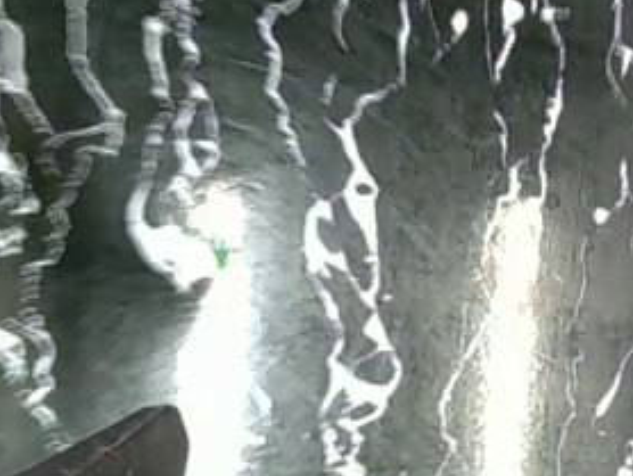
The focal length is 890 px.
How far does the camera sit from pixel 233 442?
11.48 inches

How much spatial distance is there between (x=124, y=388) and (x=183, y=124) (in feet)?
0.27

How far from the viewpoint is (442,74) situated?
0.999 feet

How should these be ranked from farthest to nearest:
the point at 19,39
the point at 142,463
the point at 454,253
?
the point at 454,253
the point at 19,39
the point at 142,463

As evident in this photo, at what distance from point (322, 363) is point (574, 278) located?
104 millimetres

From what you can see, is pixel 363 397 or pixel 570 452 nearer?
pixel 363 397

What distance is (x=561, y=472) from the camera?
334mm

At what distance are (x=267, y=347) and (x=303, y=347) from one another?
0.01 metres

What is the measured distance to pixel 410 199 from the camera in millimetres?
304

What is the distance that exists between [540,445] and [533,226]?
85 millimetres

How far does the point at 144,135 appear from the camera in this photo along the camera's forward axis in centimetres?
27.6

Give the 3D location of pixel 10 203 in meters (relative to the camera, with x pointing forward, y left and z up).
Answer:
(0.266, 0.085, 0.009)

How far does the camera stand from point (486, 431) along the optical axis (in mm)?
321

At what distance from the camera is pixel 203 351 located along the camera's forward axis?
28.6 cm

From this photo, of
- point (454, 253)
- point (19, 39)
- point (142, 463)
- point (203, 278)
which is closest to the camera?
point (142, 463)

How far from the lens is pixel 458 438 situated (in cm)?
31.8

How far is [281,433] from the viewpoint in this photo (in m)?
0.30

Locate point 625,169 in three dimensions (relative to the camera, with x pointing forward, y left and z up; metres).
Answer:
(0.332, -0.118, 0.026)

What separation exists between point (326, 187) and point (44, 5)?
9.7 cm

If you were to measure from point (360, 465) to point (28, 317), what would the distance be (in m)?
0.12

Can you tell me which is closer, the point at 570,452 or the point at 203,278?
the point at 203,278

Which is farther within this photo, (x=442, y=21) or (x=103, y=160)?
(x=442, y=21)

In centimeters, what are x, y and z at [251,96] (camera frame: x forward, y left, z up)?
(28.5, 1.9, 4.3)
